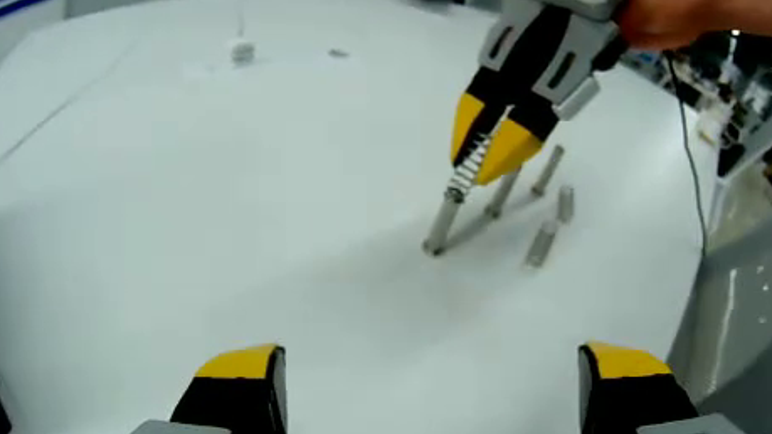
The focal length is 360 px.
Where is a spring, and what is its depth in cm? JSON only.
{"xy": [466, 170], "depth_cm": 22.9}
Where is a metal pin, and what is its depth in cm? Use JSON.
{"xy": [557, 153], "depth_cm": 34.1}
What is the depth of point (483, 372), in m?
0.197
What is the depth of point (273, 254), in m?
0.226
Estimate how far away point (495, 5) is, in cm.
153.7
